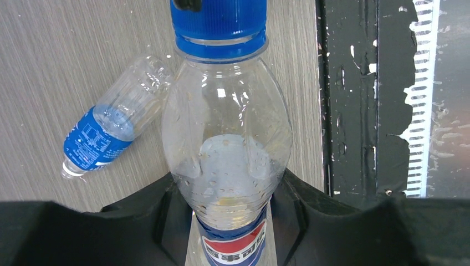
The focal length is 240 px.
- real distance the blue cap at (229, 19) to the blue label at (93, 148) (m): 0.29
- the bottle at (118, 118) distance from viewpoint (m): 0.29
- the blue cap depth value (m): 0.07
